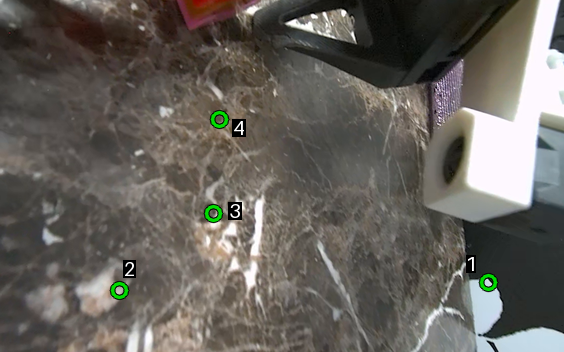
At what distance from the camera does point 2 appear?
4.3 inches, roughly.

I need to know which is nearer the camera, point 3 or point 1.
Point 3 is nearer the lens.

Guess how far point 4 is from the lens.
About 5.8 inches from the camera.

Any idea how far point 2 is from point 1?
My estimate is 21.4 inches.

